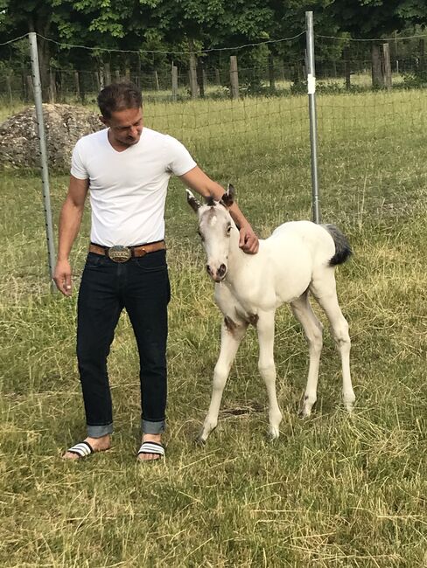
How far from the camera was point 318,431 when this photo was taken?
12.9 feet

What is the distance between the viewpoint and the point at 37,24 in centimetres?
3347

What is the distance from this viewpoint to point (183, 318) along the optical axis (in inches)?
229

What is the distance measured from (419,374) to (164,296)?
1896 mm

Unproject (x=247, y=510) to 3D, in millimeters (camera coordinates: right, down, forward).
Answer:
(155, 1046, 3135)

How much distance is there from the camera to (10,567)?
9.47 feet

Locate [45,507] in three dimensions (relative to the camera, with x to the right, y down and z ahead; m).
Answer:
(-0.83, 1.10, 3.36)

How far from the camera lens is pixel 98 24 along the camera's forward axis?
1235 inches

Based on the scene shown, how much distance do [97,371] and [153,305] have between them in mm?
518

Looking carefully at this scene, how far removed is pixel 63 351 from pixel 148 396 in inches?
58.3

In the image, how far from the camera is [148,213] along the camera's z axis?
12.2 ft

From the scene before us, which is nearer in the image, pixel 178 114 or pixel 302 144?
pixel 178 114

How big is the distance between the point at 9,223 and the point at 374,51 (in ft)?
42.4

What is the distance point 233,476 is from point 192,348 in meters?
1.85

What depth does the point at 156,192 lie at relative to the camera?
3729 millimetres

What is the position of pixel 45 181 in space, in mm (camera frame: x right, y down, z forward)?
(-1490, -914, 6051)

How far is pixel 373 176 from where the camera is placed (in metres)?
10.5

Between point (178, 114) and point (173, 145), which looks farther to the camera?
point (178, 114)

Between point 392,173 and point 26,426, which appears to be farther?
point 392,173

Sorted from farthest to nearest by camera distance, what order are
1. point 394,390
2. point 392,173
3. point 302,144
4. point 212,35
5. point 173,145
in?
point 212,35 > point 302,144 > point 392,173 > point 394,390 > point 173,145

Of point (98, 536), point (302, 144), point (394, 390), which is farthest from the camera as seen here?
point (302, 144)

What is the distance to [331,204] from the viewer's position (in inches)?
354

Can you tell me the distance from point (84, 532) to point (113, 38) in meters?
32.3
